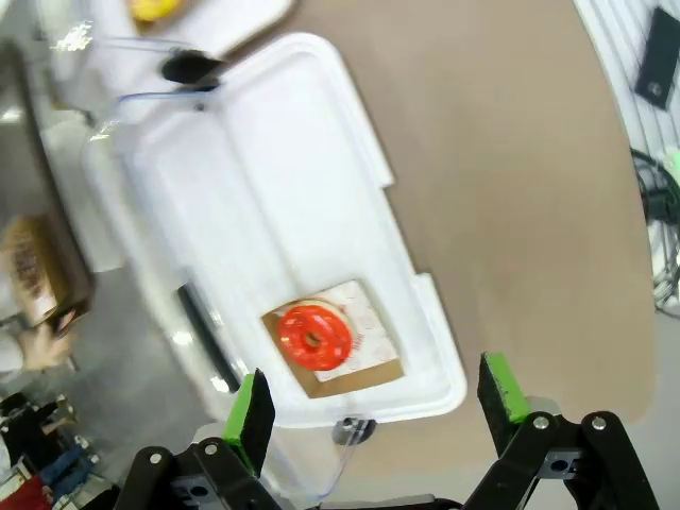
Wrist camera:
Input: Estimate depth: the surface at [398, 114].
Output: 0.366 meters, roughly.
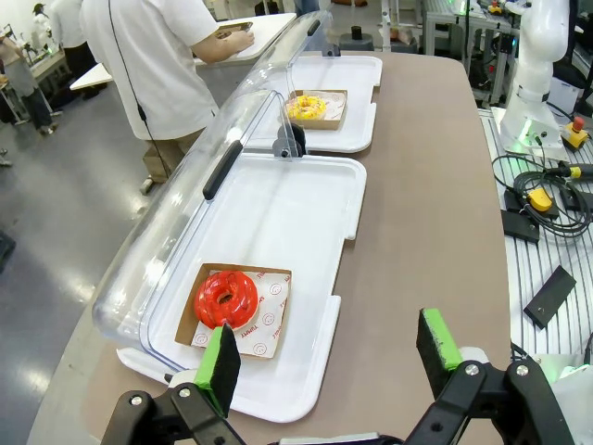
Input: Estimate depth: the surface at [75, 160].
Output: 2.505 meters, roughly.
